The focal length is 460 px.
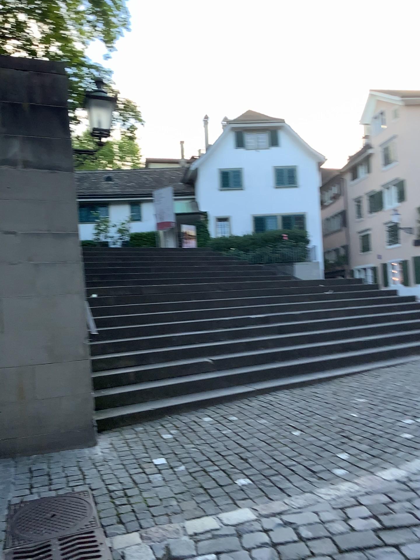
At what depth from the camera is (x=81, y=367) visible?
4.13m

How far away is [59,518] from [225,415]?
6.84ft

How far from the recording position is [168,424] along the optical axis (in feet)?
14.5

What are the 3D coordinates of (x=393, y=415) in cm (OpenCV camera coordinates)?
(168, 129, 422)

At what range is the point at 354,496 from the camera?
2.90 m

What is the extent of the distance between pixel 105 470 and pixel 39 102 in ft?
10.5

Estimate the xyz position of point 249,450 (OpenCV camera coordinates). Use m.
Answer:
(0.33, 1.43, 3.76)

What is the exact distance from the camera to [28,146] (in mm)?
4160

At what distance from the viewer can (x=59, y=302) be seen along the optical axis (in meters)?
4.12

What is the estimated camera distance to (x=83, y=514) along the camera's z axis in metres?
2.83

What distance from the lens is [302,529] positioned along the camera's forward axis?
100 inches

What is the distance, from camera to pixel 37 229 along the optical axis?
412cm

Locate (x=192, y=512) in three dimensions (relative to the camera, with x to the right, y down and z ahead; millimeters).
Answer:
(-101, 1447, 2826)

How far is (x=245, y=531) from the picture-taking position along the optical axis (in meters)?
2.57

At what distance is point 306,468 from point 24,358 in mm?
2467

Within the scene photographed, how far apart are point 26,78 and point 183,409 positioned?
3.49 meters

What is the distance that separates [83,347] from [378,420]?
273 cm
